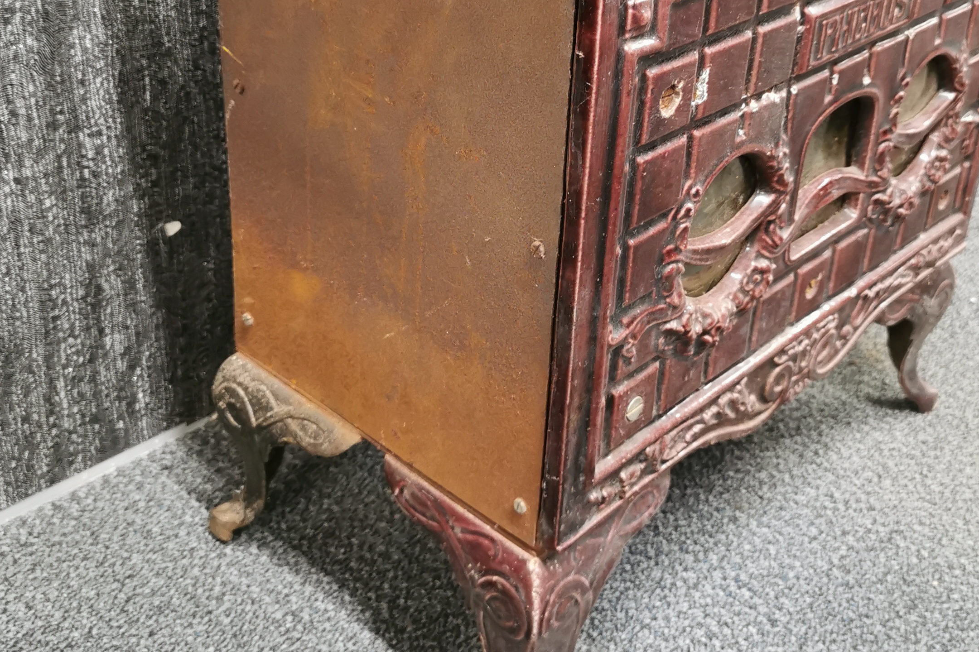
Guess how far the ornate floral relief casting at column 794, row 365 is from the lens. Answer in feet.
4.8 ft
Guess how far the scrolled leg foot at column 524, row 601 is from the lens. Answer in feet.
4.2 ft
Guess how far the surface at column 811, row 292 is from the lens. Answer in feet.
4.8 ft
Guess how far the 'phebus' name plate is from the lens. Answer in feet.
4.4 ft
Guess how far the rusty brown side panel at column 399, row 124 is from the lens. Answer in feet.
4.1 ft
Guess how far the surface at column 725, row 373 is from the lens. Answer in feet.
4.6 ft
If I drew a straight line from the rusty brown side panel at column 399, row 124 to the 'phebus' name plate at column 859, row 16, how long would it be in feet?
1.1 ft
